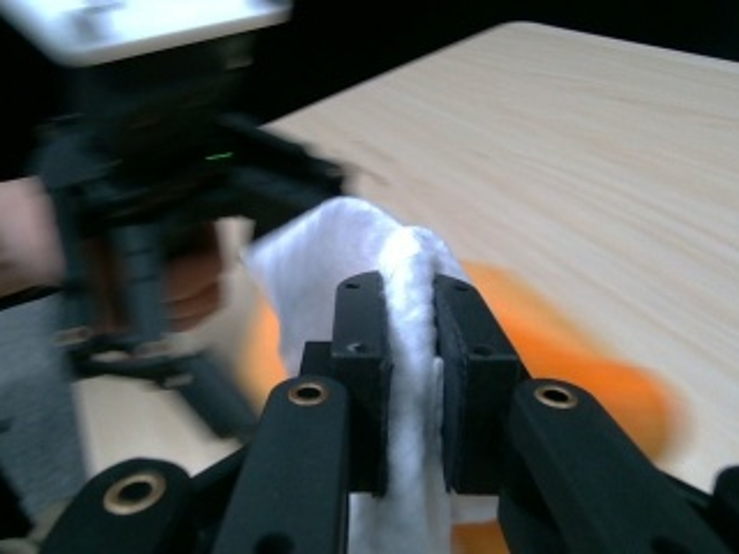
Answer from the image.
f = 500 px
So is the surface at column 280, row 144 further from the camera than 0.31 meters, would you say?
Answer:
No.
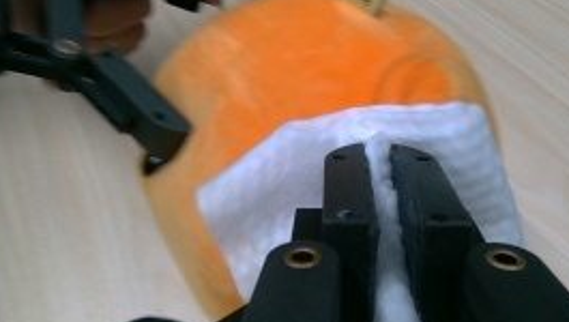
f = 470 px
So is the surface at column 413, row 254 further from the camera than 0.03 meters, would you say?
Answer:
Yes.
